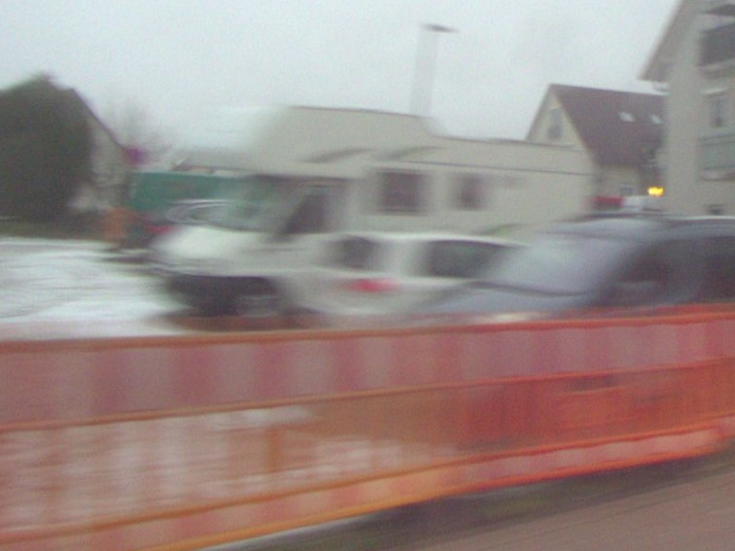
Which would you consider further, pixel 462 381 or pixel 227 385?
pixel 462 381

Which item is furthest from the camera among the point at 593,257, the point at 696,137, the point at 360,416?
the point at 696,137

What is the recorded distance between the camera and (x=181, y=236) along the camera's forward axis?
1321 cm

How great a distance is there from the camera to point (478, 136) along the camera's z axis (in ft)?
45.6

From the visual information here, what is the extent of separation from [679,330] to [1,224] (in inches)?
1071

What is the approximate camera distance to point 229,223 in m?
12.7

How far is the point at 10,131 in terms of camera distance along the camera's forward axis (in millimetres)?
30028

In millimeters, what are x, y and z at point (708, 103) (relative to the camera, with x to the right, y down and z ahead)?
(10021, -4874, 27212)

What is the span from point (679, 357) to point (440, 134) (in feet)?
26.3

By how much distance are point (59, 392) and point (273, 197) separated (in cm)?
875

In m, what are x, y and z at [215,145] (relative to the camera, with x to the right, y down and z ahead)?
(-1.91, -1.63, 12.98)

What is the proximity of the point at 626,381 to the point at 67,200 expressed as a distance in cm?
2738

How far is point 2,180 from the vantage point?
30164 millimetres

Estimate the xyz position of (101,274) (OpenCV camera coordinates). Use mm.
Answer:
(-4645, -22, 18180)

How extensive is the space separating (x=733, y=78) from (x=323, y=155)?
1777 cm

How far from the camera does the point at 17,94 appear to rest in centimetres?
3048

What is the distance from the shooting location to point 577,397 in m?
7.63

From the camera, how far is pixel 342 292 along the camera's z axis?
10.7 meters

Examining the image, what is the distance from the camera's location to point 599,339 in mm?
5687

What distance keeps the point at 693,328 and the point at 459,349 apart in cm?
180

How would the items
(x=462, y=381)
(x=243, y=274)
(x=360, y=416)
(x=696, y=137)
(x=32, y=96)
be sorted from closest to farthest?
(x=462, y=381) < (x=360, y=416) < (x=243, y=274) < (x=696, y=137) < (x=32, y=96)

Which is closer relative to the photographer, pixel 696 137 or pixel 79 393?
pixel 79 393

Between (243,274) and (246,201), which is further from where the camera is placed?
(246,201)
